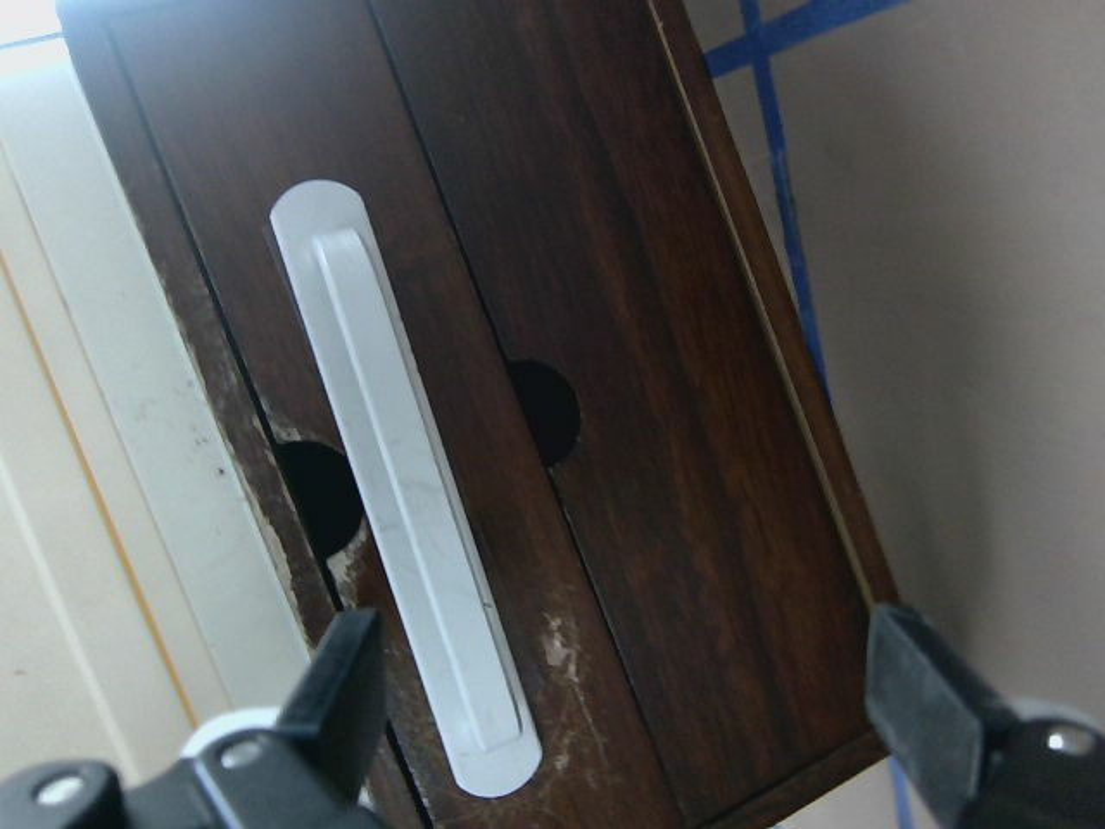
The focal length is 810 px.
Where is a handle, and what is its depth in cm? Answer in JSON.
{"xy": [406, 518], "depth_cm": 23.4}
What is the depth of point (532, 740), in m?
0.265
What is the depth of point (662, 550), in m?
0.289
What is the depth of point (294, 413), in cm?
25.7
